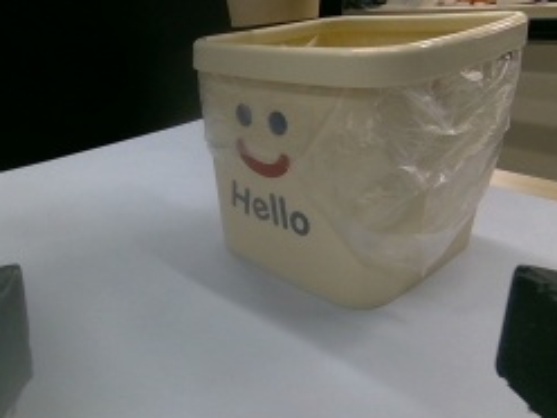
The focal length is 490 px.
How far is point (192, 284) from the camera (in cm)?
32.8
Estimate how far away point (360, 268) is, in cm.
27.4
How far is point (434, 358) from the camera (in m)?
0.246
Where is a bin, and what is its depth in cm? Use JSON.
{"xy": [353, 149], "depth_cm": 23.9}
